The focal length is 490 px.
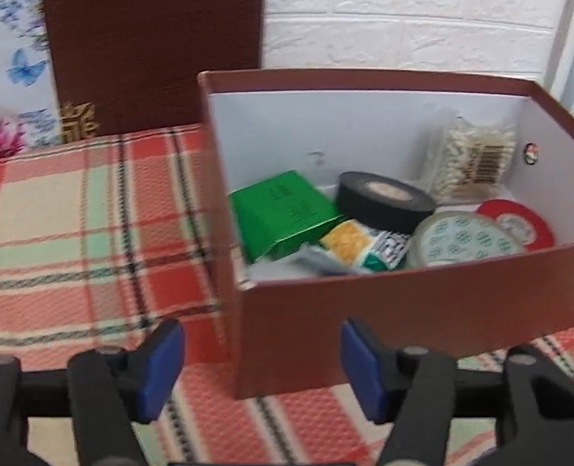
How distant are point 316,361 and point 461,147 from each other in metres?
0.22

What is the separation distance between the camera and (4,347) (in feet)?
0.85

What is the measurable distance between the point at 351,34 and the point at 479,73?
0.22 m

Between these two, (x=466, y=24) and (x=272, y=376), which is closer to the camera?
(x=272, y=376)

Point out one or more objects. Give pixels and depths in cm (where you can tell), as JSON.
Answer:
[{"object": "plaid-covered worktop", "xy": [76, 209], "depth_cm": 35.8}, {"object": "red tape roll", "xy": [520, 225]}, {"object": "brown box", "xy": [437, 308], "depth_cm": 22.9}, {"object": "black tape roll", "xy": [381, 197], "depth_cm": 33.9}]

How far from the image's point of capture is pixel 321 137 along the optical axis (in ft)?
1.19

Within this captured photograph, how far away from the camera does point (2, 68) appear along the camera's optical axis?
367 millimetres

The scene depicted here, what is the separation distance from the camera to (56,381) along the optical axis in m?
0.09

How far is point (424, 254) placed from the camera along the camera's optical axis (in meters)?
0.30

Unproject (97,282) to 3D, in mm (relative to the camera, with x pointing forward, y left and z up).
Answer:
(310, 127, -34)

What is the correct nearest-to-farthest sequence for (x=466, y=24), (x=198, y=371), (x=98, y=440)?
(x=98, y=440) → (x=198, y=371) → (x=466, y=24)

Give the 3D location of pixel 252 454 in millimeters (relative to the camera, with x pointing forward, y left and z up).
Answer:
(234, 16, -114)

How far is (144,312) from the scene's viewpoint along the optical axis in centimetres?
29.7

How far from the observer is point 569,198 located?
34.6 centimetres

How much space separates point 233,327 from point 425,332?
0.326 ft

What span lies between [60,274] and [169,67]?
228 mm

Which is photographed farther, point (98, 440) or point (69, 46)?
point (69, 46)

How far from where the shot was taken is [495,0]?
54.4cm
